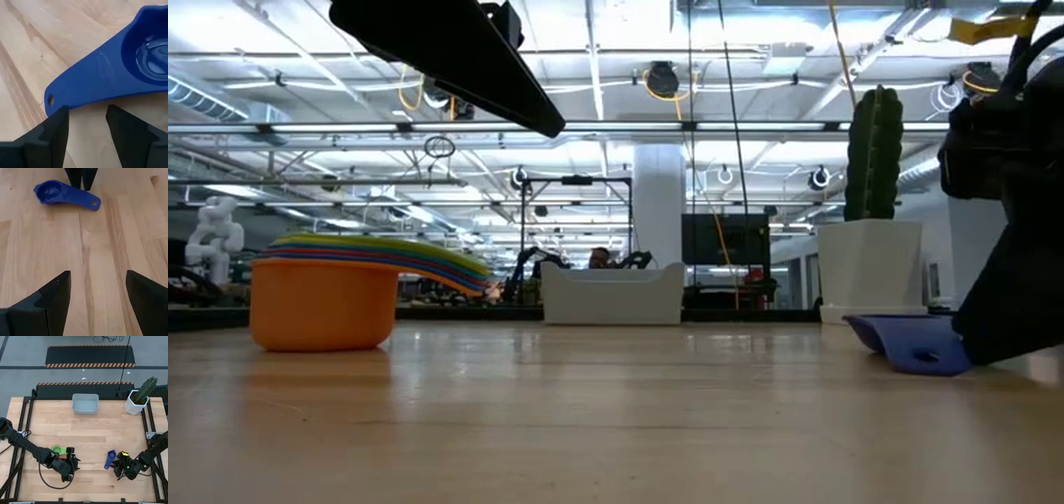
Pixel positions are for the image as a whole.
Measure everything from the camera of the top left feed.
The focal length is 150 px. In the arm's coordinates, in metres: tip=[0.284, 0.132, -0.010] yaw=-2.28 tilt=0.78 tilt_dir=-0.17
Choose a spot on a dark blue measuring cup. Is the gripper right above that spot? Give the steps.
Dark blue measuring cup: pixel (166, 51)
Spot straight below the gripper: (90, 111)
Error right in the image ≈ 0.054 m
Error up in the image ≈ 0.031 m
Image right, in the arm's axes = (cos(yaw), sin(yaw)) = (cos(-2.28), sin(-2.28)) = (-0.651, -0.759)
Image up, in the arm's axes = (-sin(yaw), cos(yaw)) = (0.759, -0.651)
Move = error right × image right + error up × image up = 0.054 × (-0.651, -0.759) + 0.031 × (0.759, -0.651) = (-0.012, -0.061) m
Target = tip + move = (0.284, 0.132) + (-0.012, -0.061) = (0.272, 0.071) m
Length of the move = √((-0.012)² + (-0.061)²) = 0.062 m
Lined up (within 0.02 m)? 0.062 ≥ 0.02, so no
